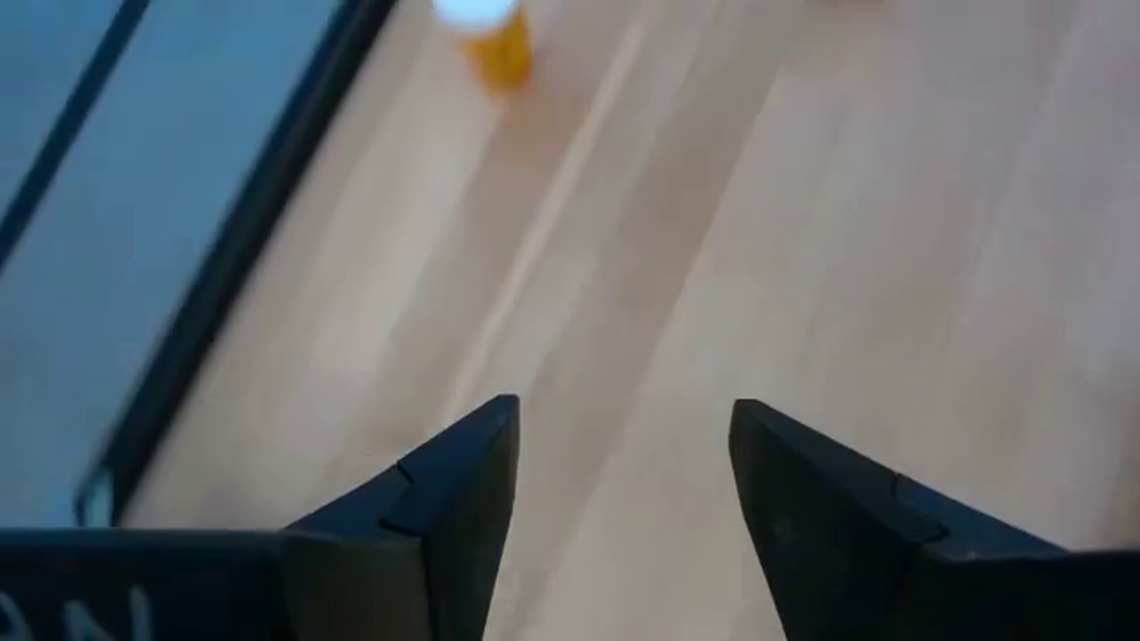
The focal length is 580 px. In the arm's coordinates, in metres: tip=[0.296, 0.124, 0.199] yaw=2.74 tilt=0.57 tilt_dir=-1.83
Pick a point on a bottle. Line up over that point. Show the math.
Bottle: pixel (488, 36)
Spot straight below the gripper: (631, 444)
Error right in the picture ≈ -0.068 m
Error up in the picture ≈ 0.204 m
Picture right, in the arm's axes = (cos(yaw), sin(yaw)) = (cos(2.74), sin(2.74)) = (-0.920, 0.391)
Picture up, in the arm's axes = (-sin(yaw), cos(yaw)) = (-0.391, -0.920)
Move = error right × picture right + error up × picture up = -0.068 × (-0.920, 0.391) + 0.204 × (-0.391, -0.920) = (-0.017, -0.214) m
Goal = tip + move = (0.296, 0.124) + (-0.017, -0.214) = (0.279, -0.090) m
Length of the move = √((-0.017)² + (-0.214)²) = 0.215 m
Already lined up (within 0.02 m)? 0.215 ≥ 0.02, so no
